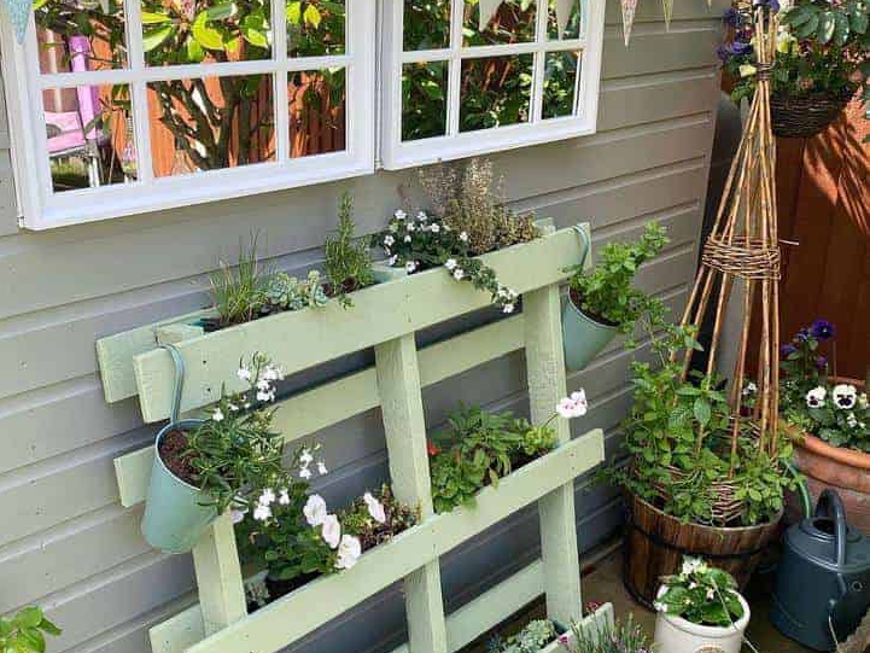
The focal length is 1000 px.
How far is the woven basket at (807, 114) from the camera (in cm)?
365.0
